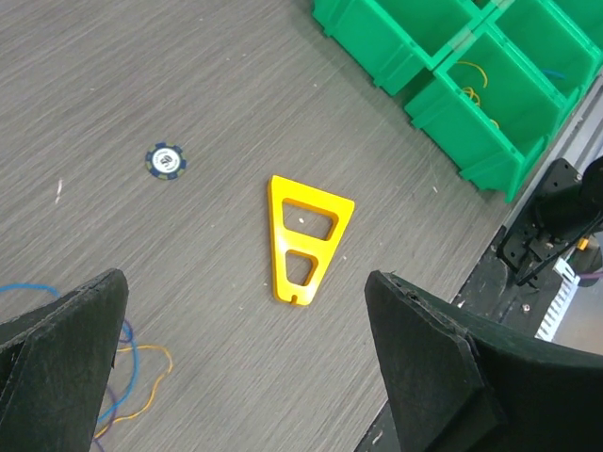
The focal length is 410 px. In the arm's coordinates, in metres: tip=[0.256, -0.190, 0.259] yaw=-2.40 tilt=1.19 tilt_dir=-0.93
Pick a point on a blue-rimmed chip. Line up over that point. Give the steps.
Blue-rimmed chip: at (167, 164)
Where the gripper would land: (185, 324)
Error right in the picture ≈ -0.028 m
Error up in the picture ≈ 0.157 m
Picture right, in the arm's axes = (cos(yaw), sin(yaw)) = (cos(-2.40), sin(-2.40)) = (-0.737, -0.675)
Picture up, in the arm's axes = (-sin(yaw), cos(yaw)) = (0.675, -0.737)
Move = error right * picture right + error up * picture up = -0.028 * (-0.737, -0.675) + 0.157 * (0.675, -0.737) = (0.127, -0.097) m
New position = tip + move = (0.256, -0.190) + (0.127, -0.097) = (0.383, -0.287) m
Length of the move = sqrt(0.127^2 + (-0.097)^2) = 0.160 m
Lined up before moving (within 0.02 m)? 0.160 >= 0.02, so no
